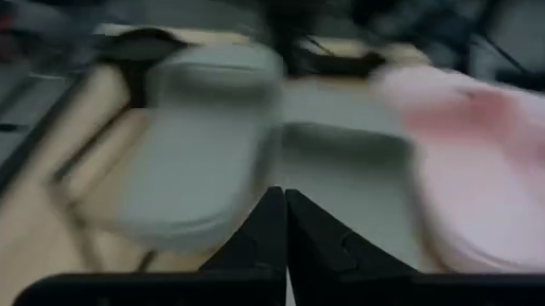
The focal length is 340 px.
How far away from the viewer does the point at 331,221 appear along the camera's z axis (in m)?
0.082

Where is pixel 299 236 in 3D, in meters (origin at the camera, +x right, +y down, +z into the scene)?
(0.006, 0.019, 0.079)

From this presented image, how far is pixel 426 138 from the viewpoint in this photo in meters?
0.281

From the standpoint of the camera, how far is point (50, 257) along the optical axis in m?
0.199

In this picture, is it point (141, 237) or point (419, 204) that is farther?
point (419, 204)

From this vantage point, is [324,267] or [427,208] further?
[427,208]

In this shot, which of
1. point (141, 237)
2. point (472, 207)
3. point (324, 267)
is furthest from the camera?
point (472, 207)

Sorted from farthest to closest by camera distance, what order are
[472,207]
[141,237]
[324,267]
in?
[472,207] > [141,237] > [324,267]

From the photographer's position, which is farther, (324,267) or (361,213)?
(361,213)

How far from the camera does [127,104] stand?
0.305m

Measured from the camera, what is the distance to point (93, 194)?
234 mm

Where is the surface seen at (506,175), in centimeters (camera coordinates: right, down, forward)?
(16.8, 1.6, 25.6)

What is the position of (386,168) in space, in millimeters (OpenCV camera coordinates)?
(78, 11, 243)

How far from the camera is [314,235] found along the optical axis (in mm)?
74

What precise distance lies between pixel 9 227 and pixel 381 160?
0.824ft

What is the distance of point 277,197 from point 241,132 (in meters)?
0.160

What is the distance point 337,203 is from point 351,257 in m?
0.161

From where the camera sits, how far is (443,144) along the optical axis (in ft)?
0.910

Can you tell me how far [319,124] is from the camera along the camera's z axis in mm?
247

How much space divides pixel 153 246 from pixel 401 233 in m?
0.149

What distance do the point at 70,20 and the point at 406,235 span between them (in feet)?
9.022

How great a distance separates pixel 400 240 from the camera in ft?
0.701

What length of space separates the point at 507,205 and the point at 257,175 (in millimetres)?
165
